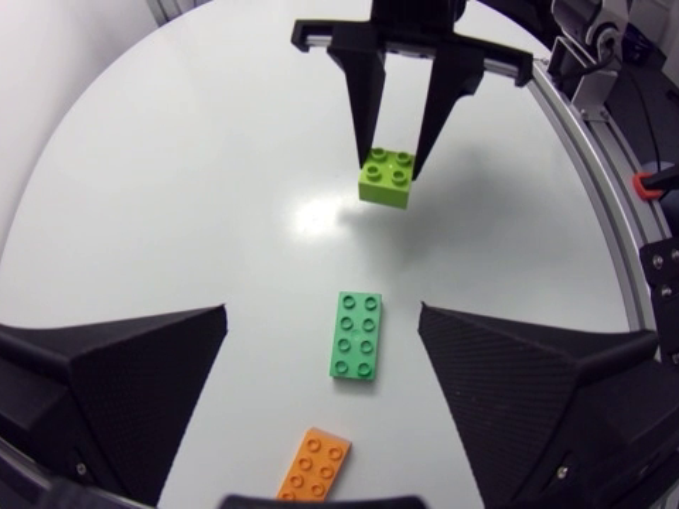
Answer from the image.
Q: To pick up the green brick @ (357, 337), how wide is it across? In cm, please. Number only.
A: 3
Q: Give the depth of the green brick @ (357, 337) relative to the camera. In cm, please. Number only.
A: 22
